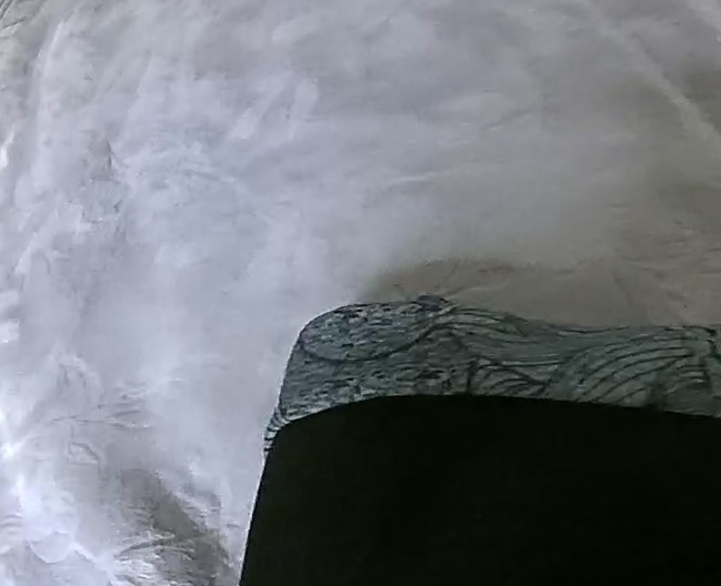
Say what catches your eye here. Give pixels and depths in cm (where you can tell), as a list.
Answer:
- pale grey bedspread (247, 182): 36.0 cm
- grey leaf-patterned band (648, 377)

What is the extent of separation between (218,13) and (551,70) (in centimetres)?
21.8

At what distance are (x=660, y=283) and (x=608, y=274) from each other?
0.03 m

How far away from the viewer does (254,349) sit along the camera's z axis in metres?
0.32

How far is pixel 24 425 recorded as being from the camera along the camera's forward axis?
31.7cm

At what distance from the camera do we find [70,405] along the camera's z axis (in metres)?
0.32

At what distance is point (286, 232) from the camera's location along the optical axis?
34.1 cm

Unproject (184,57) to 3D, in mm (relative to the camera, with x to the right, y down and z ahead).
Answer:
(-114, -156, 415)

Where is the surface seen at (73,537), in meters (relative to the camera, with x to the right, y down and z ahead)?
(-0.135, 0.102, 0.281)

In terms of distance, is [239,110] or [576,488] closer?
[576,488]

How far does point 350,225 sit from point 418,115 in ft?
0.25

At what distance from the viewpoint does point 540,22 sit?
0.39 m

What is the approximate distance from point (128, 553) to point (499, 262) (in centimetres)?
21.0

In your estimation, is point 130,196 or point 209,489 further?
point 130,196

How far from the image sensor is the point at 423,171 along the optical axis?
34.5cm

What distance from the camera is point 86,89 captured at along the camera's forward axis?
421 mm

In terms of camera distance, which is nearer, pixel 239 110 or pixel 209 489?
pixel 209 489

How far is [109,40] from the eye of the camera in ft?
1.45
